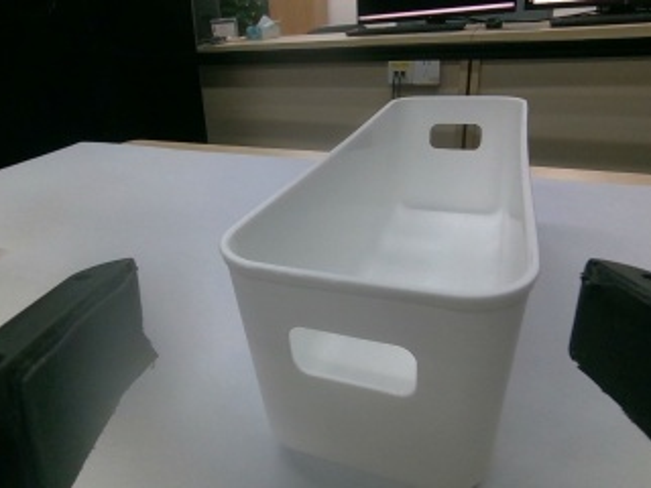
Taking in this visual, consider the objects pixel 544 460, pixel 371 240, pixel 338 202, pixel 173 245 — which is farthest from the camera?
pixel 173 245

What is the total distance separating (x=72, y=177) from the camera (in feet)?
1.775

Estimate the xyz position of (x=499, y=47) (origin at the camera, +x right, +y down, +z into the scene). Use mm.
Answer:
(415, -470, 1060)

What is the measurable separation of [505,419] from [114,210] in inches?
15.37

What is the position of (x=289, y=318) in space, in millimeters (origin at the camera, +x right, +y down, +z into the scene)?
(-11, 23, 139)

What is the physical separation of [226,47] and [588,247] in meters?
1.298

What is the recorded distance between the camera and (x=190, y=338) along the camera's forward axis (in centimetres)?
25.5

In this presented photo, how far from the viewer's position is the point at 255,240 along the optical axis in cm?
16.6

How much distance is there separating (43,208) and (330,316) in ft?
1.455

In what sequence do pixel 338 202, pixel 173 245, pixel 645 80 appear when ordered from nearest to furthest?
pixel 338 202, pixel 173 245, pixel 645 80

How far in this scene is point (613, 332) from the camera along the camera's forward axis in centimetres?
8.0

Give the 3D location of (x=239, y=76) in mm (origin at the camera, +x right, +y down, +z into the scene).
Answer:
(-339, -656, 1713)

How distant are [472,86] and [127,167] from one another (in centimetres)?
122.0

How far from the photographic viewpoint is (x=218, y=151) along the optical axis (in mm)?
682

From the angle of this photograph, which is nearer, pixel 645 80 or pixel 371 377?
pixel 371 377

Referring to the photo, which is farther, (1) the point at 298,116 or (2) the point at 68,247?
(1) the point at 298,116

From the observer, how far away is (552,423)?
19.4 centimetres

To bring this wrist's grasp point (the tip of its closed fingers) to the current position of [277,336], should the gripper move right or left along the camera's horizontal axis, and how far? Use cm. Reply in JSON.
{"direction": "left", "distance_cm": 2.2}

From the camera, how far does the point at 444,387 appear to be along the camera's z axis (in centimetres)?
13.1

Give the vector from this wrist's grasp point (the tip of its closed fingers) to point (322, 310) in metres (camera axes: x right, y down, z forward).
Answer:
(-0.007, 0.013, 0.019)

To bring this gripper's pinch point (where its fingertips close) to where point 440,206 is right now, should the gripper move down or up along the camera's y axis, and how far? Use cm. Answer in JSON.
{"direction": "up", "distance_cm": 3.9}

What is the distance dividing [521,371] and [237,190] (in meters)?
0.328

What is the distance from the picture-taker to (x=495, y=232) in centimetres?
34.2

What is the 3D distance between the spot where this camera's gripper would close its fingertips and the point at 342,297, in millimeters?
16

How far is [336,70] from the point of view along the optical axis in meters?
1.566

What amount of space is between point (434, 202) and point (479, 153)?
5.4 centimetres
